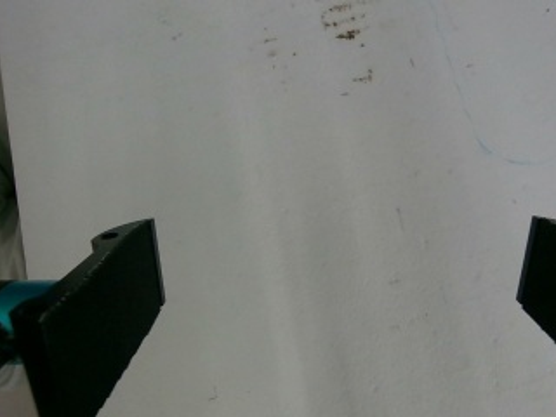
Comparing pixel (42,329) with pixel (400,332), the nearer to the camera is pixel (42,329).
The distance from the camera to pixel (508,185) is 23.5 centimetres.
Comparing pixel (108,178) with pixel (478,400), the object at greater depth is pixel (108,178).
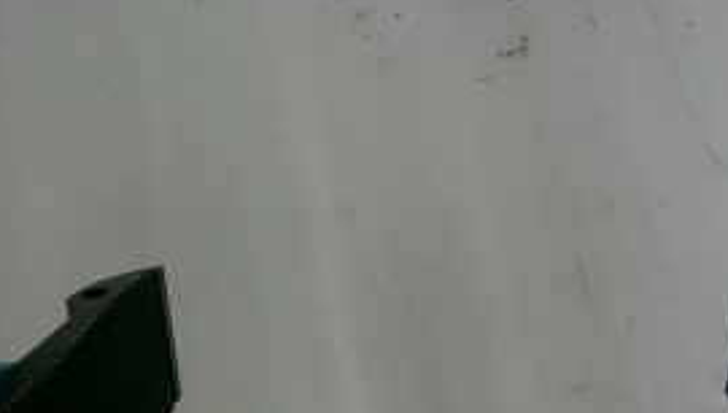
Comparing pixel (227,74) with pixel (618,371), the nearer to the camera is pixel (618,371).
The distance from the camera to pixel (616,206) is 22.4 centimetres.
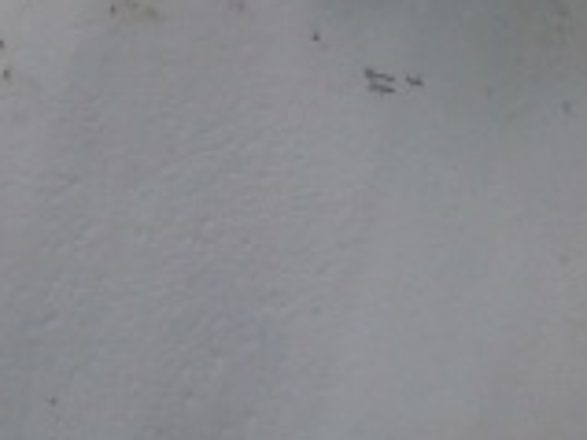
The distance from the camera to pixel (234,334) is 21.8 centimetres.
